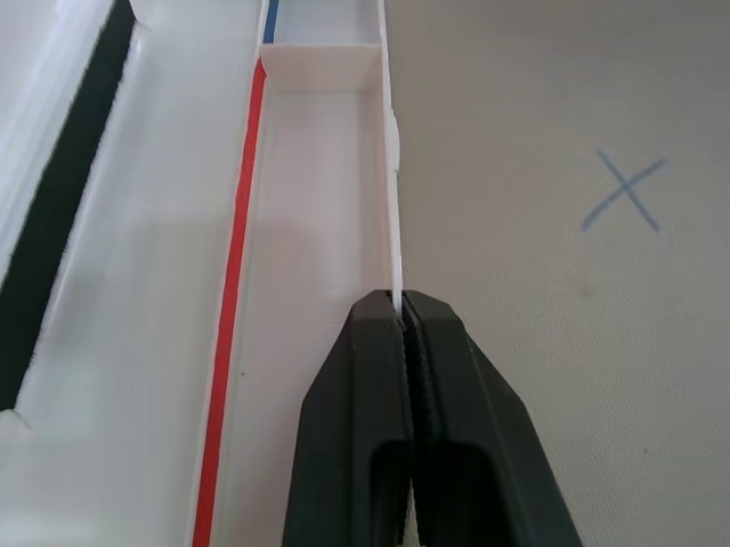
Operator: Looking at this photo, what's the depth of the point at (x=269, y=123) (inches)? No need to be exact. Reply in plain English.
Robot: The point at (x=269, y=123) sits about 5 inches away.
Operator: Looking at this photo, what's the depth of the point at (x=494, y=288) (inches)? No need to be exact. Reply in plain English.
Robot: The point at (x=494, y=288) sits about 5 inches away.
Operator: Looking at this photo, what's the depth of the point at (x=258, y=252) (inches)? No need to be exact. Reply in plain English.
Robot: The point at (x=258, y=252) sits about 5 inches away.
